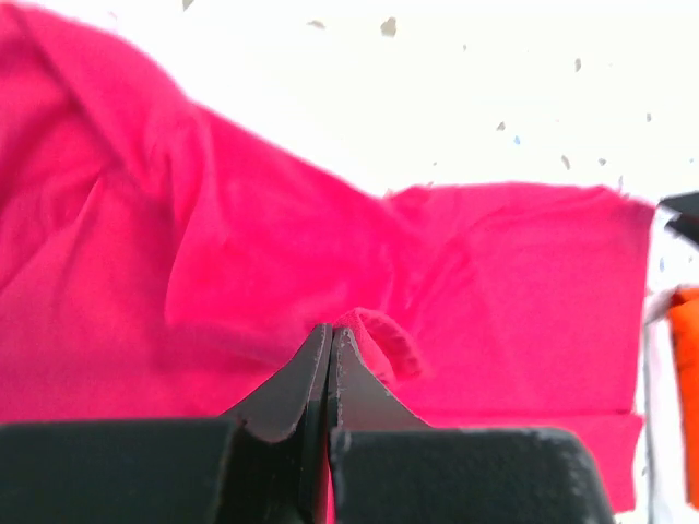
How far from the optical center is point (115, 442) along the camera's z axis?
1.28 inches

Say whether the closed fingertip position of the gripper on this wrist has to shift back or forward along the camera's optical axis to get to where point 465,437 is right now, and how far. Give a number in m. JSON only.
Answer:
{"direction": "back", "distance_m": 0.115}

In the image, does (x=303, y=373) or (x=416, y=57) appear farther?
(x=416, y=57)

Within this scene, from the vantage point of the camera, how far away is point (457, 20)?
1.100 ft

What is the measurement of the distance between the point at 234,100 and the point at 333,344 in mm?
182

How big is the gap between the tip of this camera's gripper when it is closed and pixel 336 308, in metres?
0.115

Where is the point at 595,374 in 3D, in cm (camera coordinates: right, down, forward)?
(23.8, 10.9, 41.9)

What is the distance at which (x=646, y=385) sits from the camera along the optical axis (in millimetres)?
474

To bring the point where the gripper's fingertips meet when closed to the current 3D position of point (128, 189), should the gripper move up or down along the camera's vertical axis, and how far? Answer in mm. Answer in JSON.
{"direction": "up", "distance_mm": 61}

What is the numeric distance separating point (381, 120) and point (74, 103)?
18.2cm

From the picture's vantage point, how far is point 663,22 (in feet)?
1.653

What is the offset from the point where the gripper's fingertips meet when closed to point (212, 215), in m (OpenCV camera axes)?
(-0.066, -0.050, 0.070)

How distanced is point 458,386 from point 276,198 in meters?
0.197

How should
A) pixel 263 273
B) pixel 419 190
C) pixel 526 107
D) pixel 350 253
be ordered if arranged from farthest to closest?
pixel 526 107, pixel 419 190, pixel 350 253, pixel 263 273

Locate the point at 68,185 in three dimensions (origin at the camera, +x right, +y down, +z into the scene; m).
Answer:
(-0.133, -0.037, 0.195)

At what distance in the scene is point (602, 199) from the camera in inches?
16.63

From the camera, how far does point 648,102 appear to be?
48.6 cm

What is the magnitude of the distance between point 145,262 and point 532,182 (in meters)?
0.314

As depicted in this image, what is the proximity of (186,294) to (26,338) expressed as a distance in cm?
6.9

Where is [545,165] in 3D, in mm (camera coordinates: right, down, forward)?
(174, -92, 389)

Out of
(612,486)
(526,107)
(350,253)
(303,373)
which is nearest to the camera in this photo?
(303,373)

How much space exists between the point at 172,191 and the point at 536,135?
0.318 m

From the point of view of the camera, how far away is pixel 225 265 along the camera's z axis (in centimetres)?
23.0

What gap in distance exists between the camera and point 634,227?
455 millimetres

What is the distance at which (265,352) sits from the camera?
23.7 cm

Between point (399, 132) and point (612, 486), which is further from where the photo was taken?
point (612, 486)

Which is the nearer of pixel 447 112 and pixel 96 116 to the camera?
pixel 96 116
